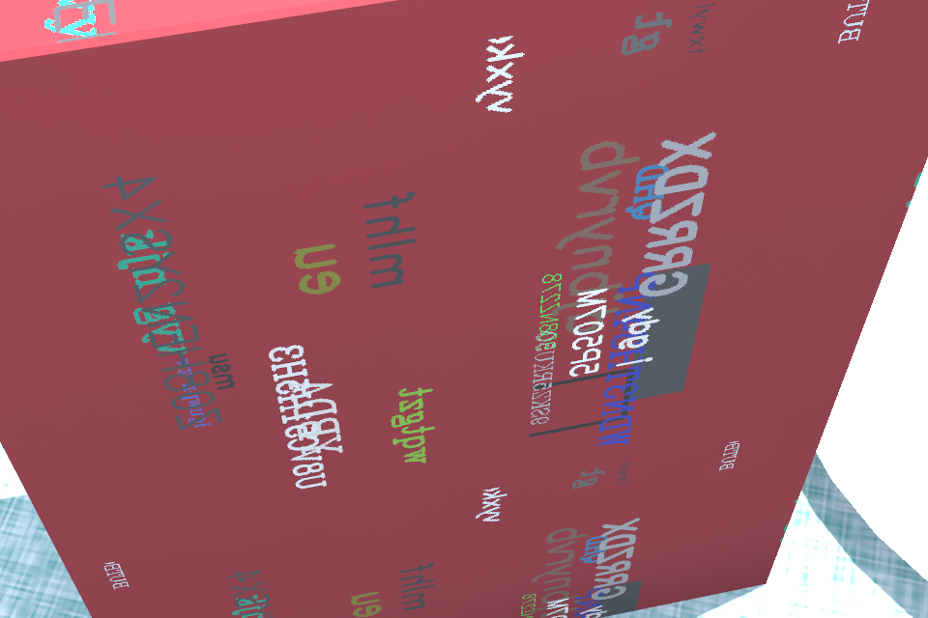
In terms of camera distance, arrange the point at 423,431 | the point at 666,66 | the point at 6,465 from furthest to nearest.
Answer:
the point at 6,465, the point at 423,431, the point at 666,66

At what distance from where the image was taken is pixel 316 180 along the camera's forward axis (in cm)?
21.2

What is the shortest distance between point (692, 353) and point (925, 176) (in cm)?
18.7

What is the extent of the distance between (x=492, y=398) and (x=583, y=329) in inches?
0.91

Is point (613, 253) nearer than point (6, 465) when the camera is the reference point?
Yes

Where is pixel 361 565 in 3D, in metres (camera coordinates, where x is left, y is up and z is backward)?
(0.021, -0.053, -0.315)

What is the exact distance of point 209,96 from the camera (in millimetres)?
194

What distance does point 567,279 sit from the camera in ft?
0.804

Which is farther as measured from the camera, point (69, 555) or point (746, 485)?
point (746, 485)

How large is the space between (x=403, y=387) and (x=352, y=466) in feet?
0.087

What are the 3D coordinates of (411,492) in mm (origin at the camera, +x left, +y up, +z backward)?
(10, -36, -293)

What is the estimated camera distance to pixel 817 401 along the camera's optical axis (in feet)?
0.978

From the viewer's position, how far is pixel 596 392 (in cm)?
27.7

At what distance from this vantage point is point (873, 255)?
0.259 meters

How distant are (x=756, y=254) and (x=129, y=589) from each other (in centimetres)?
14.1

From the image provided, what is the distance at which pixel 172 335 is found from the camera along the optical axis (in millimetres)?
235

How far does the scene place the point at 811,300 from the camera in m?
0.266

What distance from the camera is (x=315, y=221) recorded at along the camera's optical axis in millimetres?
219

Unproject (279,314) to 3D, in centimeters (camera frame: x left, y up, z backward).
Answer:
(2.9, -0.1, -23.6)

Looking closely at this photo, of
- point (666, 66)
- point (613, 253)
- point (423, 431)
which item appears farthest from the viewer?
point (423, 431)

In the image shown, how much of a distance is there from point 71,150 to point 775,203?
109 millimetres

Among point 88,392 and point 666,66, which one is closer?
point 666,66

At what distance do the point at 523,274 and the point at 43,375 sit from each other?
3.01 inches
